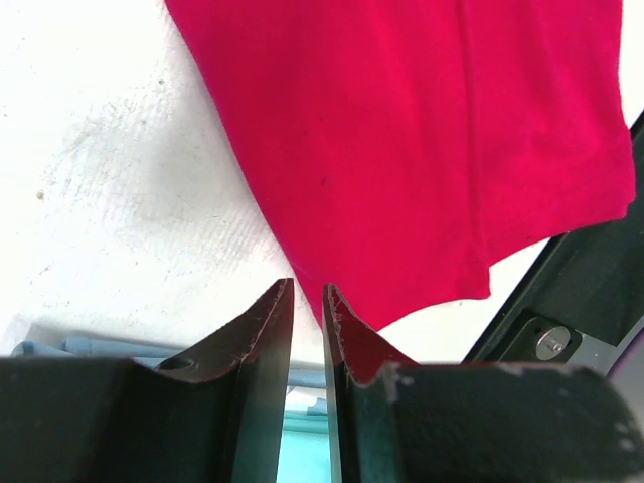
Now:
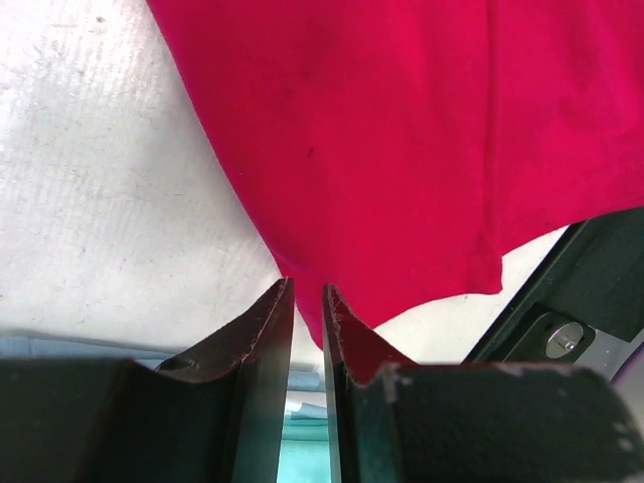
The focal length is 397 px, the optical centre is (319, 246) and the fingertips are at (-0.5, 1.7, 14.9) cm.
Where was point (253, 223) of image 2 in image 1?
[275, 239]
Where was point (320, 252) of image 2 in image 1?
[332, 262]
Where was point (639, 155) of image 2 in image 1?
[606, 176]
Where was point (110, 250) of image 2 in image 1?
[157, 263]
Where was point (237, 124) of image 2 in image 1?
[265, 158]
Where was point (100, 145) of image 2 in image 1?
[154, 177]
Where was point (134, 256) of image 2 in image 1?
[177, 268]
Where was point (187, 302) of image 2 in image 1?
[219, 307]
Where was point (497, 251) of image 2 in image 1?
[485, 261]
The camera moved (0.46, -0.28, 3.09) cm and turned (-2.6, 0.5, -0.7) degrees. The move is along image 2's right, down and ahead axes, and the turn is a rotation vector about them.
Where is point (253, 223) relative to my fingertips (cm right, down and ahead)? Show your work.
Match in image 1: (275, 239)
Lens distortion: small
Without the rotation = (275, 239) rotated by (2.6, -0.5, 0.7) degrees = (272, 220)
Disparity in x = 272 − 253 = 19 px
Pixels from centre = 272 − 319 = -47 px
Depth = (focal length × move right − pixels from centre × move ahead) / disparity = (397 × 0.46 − (-47) × 3.09) / 19 = (182.62 − (-145.23)) / 19 = 327.85 / 19 = 17.3 cm
Right of the camera = (x − centre x) × depth / focal length = (253 − 319) × 17.3 / 397 = -2.9 cm
Down from the camera = (y − centre y) × depth / focal length = (223 − 246) × 17.3 / 397 = -1.0 cm
Offset = (right, down, depth) − fingertips = (-2.9, -1.0, 17.3) − (-0.5, 1.7, 14.9) = (-2.4, -2.7, 2.4) cm
Between the fingers? no
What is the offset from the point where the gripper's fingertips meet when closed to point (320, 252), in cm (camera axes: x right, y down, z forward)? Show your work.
Match in image 1: (332, 262)
Lens distortion: small
Without the rotation = (332, 262) rotated by (2.6, -0.5, 0.7) degrees = (328, 244)
Disparity in x = 328 − 320 = 8 px, too small to triangulate
Depth ≈ 17.9 cm
Right of the camera = (x − centre x) × depth / focal length = (320 − 319) × 17.9 / 397 = 0.0 cm
Down from the camera = (y − centre y) × depth / focal length = (252 − 246) × 17.9 / 397 = 0.3 cm
Offset = (right, down, depth) − fingertips = (0.0, 0.3, 17.9) − (-0.5, 1.7, 14.9) = (0.5, -1.4, 3.0) cm
Between the fingers? no
